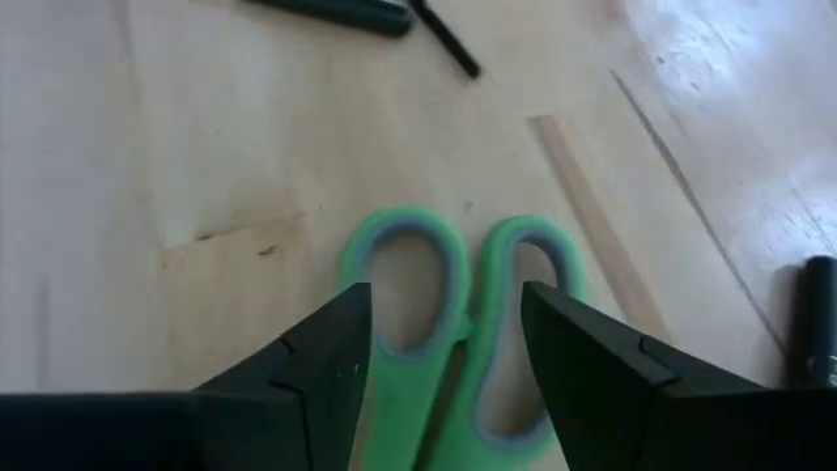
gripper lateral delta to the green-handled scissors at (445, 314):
left by 0.002m
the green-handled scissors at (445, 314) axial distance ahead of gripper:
0.014m
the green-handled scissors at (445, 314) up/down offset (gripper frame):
down by 0.012m
